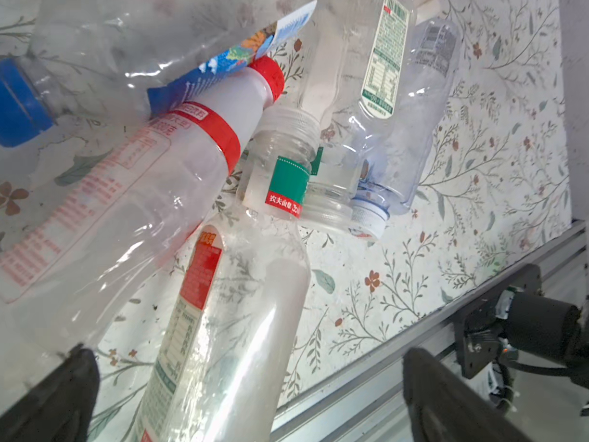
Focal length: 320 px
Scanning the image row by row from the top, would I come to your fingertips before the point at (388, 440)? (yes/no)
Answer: Yes.
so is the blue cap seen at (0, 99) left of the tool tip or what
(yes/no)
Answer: Yes
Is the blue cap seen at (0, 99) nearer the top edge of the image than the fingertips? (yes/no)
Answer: Yes.
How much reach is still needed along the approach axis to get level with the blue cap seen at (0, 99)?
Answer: Counting only the direction the gripper points, the blue cap seen at (0, 99) is ahead of the jaw tips by 6.5cm.
